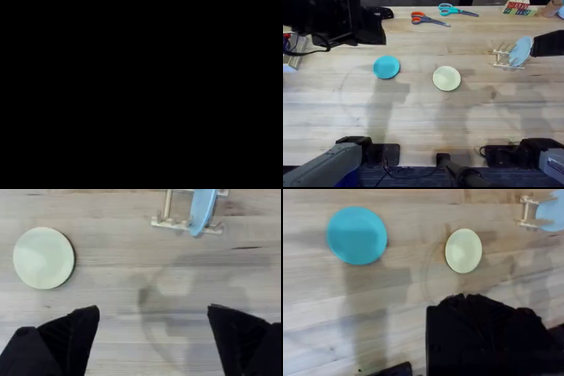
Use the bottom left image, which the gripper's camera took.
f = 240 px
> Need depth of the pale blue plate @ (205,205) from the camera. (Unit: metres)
0.341 m
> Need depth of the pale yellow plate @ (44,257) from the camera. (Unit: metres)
0.452 m
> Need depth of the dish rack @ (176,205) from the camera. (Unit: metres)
0.436 m
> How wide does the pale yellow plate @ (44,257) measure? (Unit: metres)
0.121 m
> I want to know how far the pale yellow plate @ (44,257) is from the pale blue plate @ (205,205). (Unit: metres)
0.306 m
